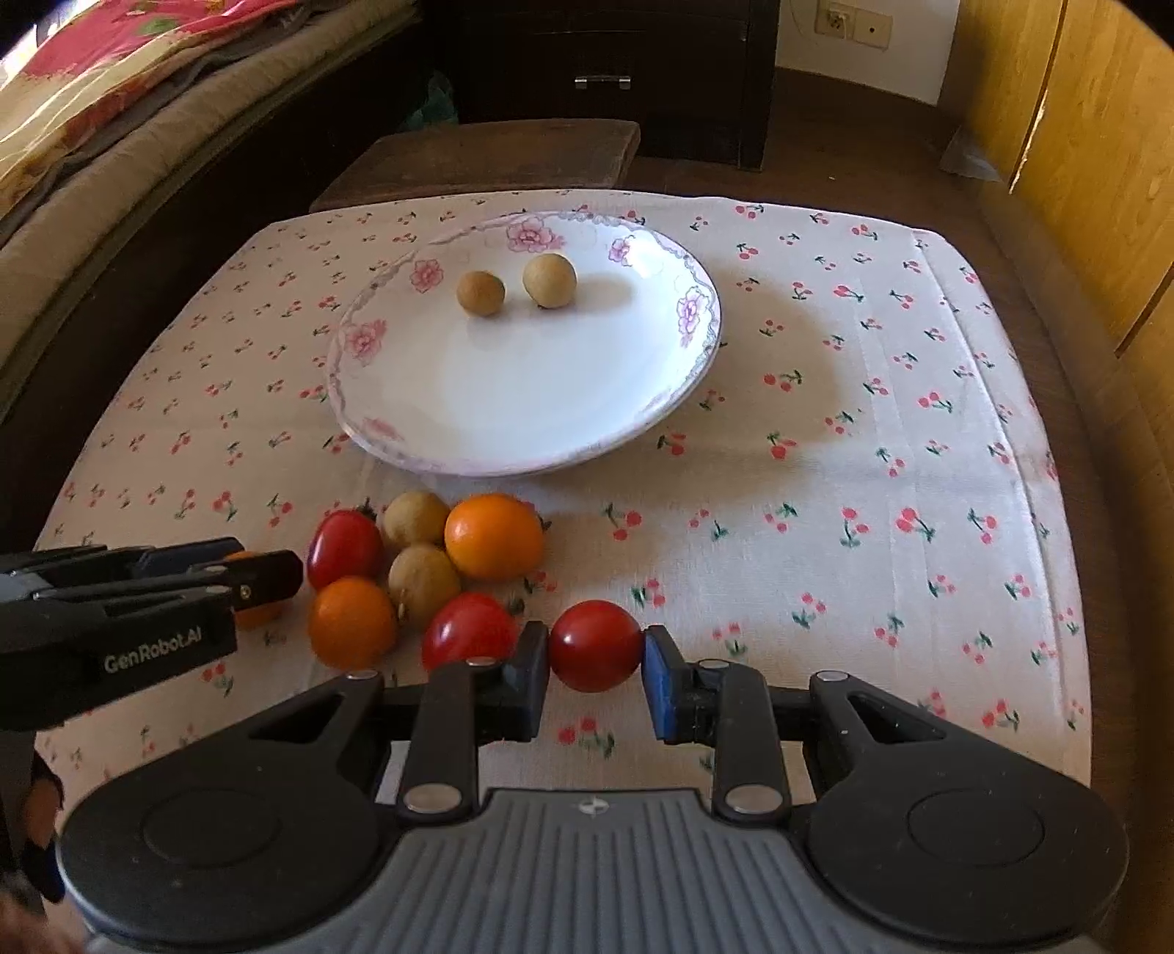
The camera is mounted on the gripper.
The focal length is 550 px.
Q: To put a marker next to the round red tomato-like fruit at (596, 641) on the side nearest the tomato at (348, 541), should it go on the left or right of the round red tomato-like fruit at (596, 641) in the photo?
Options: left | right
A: left
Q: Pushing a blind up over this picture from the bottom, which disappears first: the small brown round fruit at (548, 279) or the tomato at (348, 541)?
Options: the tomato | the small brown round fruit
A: the tomato
